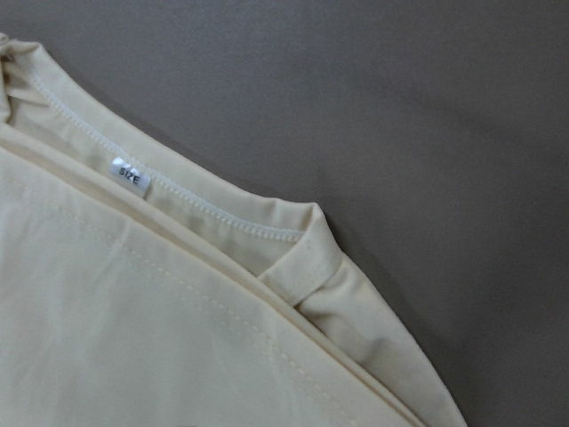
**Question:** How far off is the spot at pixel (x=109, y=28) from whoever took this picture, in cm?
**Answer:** 18.4

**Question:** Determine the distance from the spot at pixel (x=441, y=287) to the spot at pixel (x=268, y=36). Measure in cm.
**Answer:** 11.9

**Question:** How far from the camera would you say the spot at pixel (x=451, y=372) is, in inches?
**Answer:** 6.0

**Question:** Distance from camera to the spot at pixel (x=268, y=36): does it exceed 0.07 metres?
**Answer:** Yes

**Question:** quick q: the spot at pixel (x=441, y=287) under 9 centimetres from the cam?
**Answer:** No

